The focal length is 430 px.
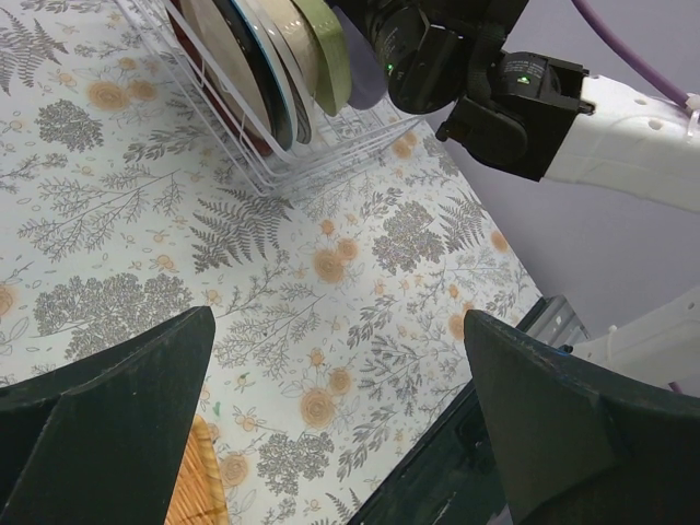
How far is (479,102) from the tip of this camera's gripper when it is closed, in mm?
197

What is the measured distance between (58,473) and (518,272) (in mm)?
769

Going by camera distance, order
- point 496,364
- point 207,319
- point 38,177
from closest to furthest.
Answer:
point 496,364 < point 207,319 < point 38,177

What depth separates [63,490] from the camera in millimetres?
71

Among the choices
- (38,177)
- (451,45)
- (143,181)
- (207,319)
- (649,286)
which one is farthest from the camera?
(649,286)

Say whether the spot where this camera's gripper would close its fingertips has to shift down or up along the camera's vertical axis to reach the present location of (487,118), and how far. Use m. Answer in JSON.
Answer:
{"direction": "up", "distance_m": 0.113}

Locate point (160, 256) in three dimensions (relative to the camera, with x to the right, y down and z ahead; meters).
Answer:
(-0.184, -0.010, 0.433)

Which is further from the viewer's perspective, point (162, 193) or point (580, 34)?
point (580, 34)

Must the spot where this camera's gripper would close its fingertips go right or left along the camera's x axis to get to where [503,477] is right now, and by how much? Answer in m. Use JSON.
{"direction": "right", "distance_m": 0.045}

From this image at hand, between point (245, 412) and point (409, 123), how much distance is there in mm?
551

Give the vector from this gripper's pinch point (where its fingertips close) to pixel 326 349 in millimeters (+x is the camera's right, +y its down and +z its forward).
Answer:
(-16, 77, 344)

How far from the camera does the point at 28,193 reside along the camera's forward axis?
0.39 metres

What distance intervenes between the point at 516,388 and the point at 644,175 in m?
0.26

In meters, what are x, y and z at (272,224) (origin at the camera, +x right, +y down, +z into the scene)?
(-0.083, -0.050, 0.520)

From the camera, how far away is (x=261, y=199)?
0.53 meters

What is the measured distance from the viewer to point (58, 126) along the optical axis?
1.409ft

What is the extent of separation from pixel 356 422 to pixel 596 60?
598mm

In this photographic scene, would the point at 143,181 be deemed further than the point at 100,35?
No

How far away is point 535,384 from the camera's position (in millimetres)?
96

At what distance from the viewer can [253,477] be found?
0.40 meters

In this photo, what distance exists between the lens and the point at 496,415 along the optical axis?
0.392ft

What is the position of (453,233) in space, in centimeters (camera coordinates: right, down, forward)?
(18.1, -5.3, 69.6)

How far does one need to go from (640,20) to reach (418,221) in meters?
0.39

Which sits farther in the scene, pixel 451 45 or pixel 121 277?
pixel 121 277

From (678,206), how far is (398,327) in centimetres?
33.4

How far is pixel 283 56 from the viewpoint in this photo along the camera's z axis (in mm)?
397

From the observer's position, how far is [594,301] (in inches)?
29.46
